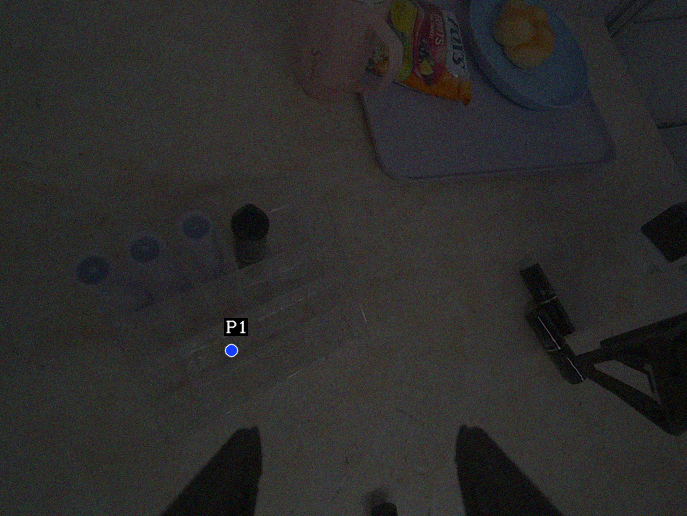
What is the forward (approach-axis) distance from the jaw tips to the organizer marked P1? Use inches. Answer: 4.7
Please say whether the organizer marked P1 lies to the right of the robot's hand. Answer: No.
